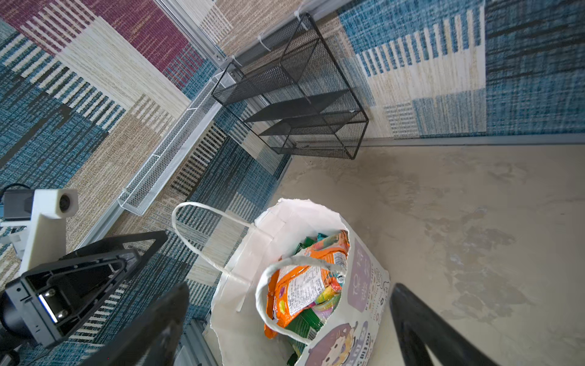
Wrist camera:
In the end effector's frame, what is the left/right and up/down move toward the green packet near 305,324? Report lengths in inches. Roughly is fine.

1 inch to the right, 8 inches down

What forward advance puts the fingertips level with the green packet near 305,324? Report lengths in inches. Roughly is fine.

Approx. 4 inches

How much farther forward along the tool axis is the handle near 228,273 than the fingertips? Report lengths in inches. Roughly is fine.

Approx. 7 inches

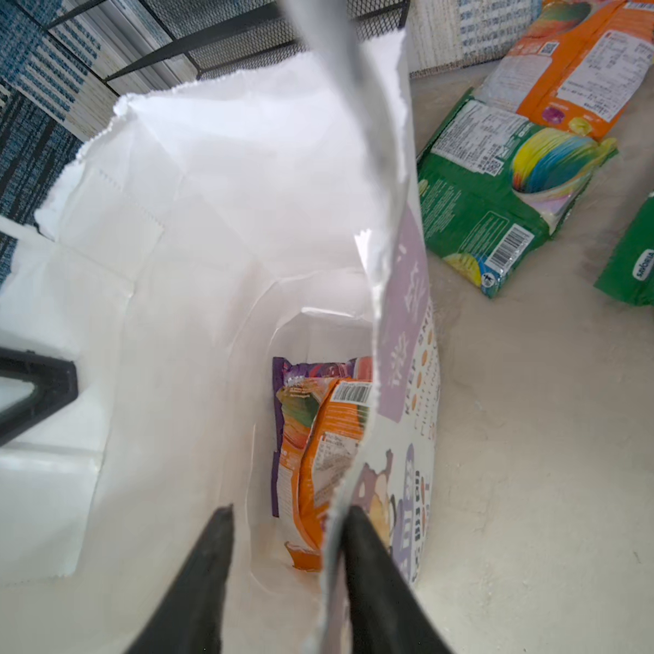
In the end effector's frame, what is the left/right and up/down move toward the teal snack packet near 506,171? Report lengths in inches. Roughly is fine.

7 inches to the right, 2 inches up

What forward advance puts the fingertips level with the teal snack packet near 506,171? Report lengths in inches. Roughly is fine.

Approx. 11 inches

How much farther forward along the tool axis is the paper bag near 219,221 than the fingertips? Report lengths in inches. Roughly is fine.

Approx. 6 inches

